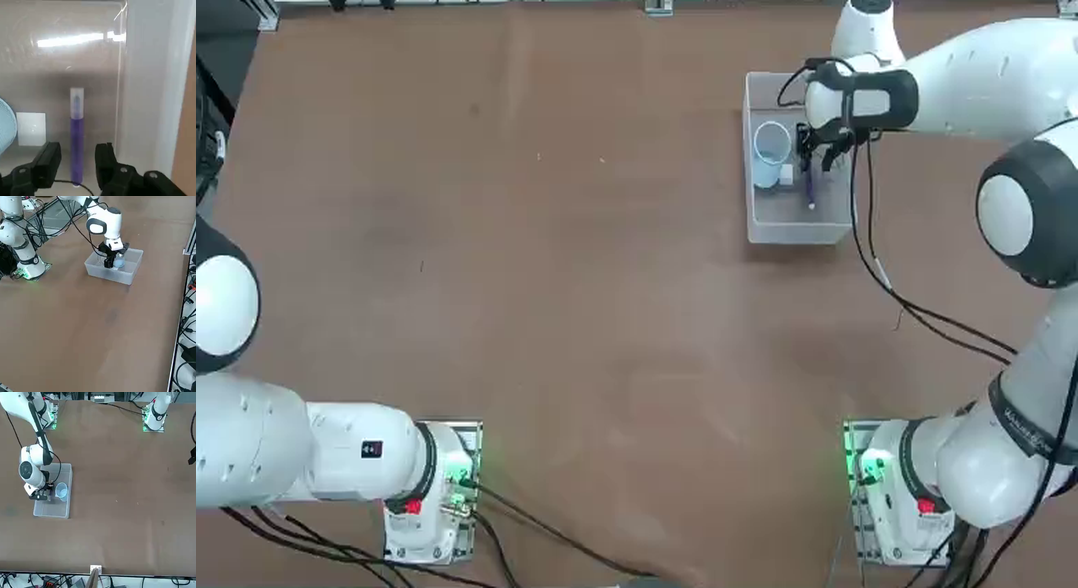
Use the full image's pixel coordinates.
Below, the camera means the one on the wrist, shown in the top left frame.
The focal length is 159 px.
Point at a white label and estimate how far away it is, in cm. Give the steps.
Position in the image: (31, 129)
Opposite edges: (17, 129), (45, 129)
Apparent size = 45 - 17 = 28 px
Actual size ≈ 3.5 cm
Distance = focal length × actual size / apparent size = 159 × 3.5 / 28 = 19.9 cm
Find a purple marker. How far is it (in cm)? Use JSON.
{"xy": [76, 139], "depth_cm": 20.2}
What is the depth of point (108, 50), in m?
0.182
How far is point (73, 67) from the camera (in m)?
0.184
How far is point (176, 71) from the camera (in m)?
0.096
